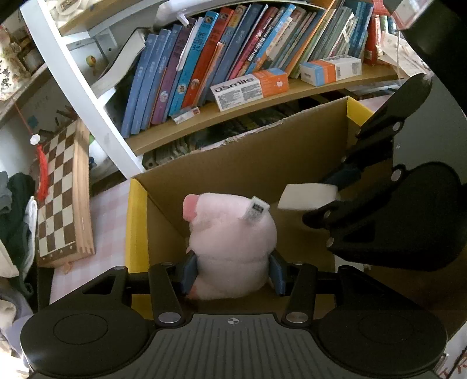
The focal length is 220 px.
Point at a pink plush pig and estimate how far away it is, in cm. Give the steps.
Location: (233, 236)
Opposite edges: (188, 245), (273, 249)
Apparent size = √((273 − 188)² + (249 − 245)²) = 85 px
Actual size ≈ 5.5 cm
Distance = focal length × actual size / apparent size = 220 × 5.5 / 85 = 14.2 cm
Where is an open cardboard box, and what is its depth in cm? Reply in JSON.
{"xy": [253, 152], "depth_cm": 20.4}
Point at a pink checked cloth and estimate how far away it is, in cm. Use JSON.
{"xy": [108, 209], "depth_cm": 36.2}
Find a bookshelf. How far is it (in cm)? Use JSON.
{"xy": [262, 105], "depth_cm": 37.9}
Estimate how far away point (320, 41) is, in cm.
35.2
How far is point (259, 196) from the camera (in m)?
0.250
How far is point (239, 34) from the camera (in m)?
0.327
